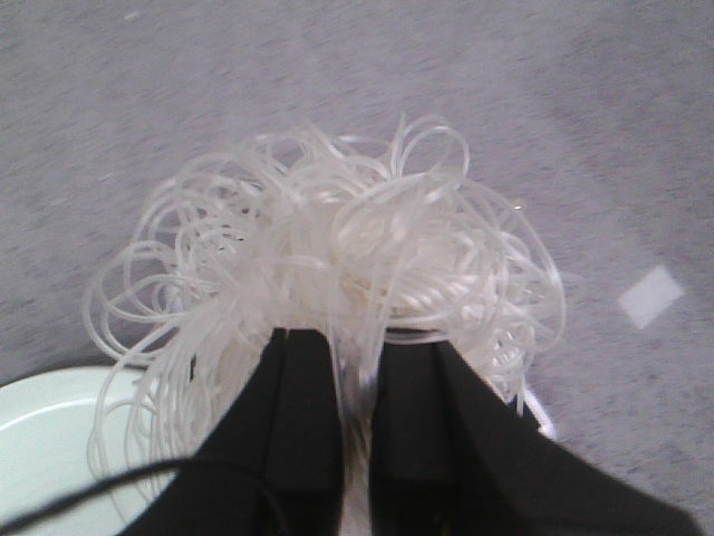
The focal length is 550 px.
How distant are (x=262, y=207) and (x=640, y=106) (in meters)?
0.423

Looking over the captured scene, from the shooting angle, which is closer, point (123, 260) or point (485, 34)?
point (123, 260)

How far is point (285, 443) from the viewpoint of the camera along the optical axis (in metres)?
0.079

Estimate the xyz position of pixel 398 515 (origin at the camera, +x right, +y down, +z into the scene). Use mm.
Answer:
(6, 39, 78)

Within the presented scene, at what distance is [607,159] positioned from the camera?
43.5 centimetres

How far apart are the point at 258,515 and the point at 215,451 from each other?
0.047ft

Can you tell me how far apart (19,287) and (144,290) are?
6.2 cm

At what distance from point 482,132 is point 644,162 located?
141 millimetres

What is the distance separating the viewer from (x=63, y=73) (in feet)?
1.135

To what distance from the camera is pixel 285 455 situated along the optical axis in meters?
0.077

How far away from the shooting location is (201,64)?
14.70 inches

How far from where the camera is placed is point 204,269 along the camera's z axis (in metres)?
0.184

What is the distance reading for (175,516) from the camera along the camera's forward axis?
0.063 metres

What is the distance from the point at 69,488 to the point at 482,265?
0.241 metres

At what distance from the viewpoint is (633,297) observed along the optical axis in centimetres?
39.2

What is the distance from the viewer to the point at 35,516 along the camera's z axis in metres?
0.249

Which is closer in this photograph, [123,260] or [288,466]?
[288,466]

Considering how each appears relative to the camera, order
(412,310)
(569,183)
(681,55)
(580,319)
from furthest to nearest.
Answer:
1. (681,55)
2. (569,183)
3. (580,319)
4. (412,310)

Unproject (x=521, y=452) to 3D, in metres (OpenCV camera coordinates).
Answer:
(0.022, 0.028, 0.073)

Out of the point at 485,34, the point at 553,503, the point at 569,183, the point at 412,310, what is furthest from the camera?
the point at 485,34

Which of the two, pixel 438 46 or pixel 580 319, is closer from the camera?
pixel 580 319

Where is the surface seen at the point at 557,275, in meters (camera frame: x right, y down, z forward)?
(0.136, 0.022, 0.376)

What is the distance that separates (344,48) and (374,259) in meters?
0.327
